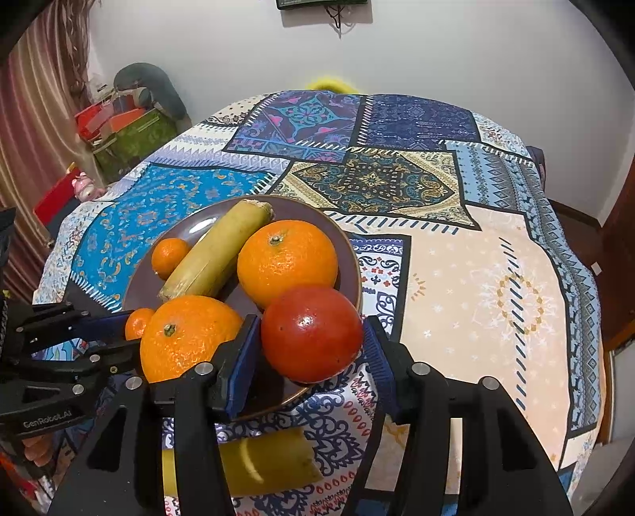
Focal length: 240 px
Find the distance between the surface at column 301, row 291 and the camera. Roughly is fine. 11 cm
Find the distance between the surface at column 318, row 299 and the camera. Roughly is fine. 11 cm
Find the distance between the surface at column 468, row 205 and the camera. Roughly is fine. 25 cm
